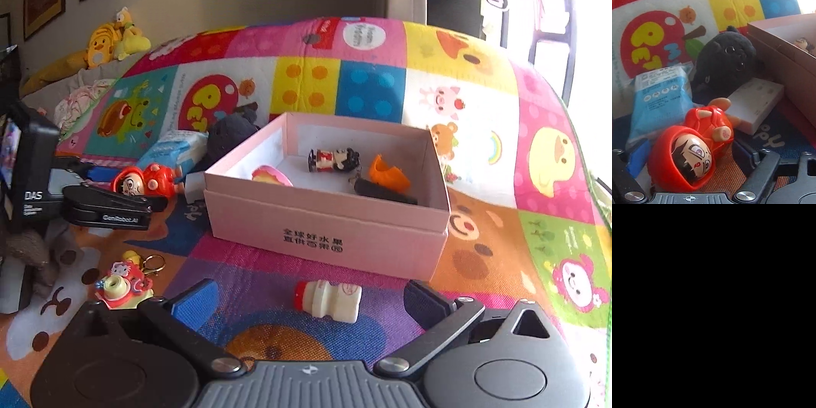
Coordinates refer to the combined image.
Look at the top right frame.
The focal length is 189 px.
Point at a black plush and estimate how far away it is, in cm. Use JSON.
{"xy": [724, 60], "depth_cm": 20.4}
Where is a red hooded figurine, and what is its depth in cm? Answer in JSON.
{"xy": [689, 156], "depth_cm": 12.3}
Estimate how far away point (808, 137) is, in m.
0.151
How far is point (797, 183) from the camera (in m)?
0.062
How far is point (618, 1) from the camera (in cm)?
29.6
